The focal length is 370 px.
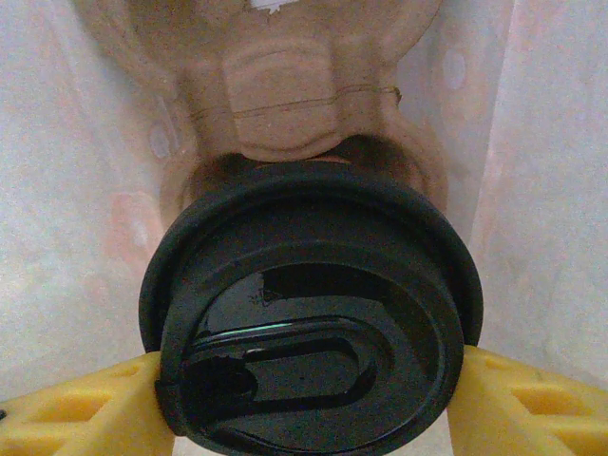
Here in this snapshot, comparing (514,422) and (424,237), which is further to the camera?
(424,237)

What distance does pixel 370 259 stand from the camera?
0.07 m

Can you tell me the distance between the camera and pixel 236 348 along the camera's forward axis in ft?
0.27

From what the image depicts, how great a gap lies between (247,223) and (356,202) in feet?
0.08

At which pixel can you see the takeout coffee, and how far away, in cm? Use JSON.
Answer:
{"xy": [309, 324], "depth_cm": 7.9}

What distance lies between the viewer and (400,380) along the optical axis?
86mm

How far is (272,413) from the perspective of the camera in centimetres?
9.0

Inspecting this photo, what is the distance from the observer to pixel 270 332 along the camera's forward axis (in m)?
0.08

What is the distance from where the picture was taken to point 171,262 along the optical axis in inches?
3.40

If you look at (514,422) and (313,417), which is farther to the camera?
(313,417)

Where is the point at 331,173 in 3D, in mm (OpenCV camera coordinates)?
(5, -12, 79)

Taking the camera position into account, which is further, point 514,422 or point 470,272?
point 470,272

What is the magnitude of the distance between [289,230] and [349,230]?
1.2 centimetres

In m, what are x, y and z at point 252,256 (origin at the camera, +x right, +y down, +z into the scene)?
(-0.010, 0.005, 0.072)

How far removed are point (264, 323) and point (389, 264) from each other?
2.9cm

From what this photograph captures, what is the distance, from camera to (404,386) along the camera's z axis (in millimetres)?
87

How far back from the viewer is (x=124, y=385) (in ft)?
0.24
